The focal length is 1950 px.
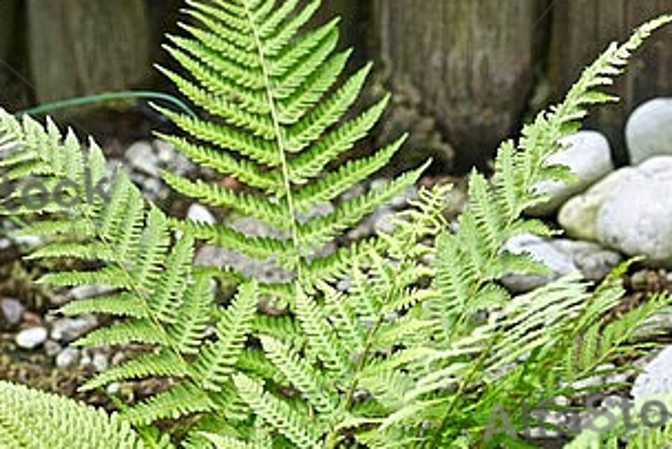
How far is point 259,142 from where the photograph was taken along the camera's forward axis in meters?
2.56

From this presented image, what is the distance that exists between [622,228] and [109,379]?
3.08ft

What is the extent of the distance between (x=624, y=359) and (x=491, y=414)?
54cm

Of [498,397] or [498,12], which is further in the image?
[498,12]

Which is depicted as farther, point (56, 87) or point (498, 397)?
point (56, 87)

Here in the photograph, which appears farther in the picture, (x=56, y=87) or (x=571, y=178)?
(x=56, y=87)

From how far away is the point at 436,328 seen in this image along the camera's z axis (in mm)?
2299

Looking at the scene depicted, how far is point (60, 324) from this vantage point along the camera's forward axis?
3.03 m

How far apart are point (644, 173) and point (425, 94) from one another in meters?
0.41

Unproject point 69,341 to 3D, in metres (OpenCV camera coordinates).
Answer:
(-0.41, 0.18, 2.97)

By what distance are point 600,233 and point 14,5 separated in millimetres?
1177

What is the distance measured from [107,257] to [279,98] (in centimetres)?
31

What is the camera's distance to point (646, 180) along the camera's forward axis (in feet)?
9.87

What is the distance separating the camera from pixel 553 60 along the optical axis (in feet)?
10.6

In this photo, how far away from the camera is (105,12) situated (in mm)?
3437

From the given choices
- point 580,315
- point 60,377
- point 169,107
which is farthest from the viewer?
point 169,107

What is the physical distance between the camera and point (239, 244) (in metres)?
2.51

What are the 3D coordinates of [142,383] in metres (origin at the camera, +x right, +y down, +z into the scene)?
(-0.28, 0.23, 2.84)

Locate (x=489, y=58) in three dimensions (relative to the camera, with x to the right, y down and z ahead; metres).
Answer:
(0.25, -0.27, 3.19)

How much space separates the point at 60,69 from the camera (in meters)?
3.48

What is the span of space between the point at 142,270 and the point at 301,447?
346mm

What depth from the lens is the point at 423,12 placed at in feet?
10.5

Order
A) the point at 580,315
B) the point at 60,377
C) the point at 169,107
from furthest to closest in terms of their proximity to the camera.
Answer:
the point at 169,107 > the point at 60,377 > the point at 580,315
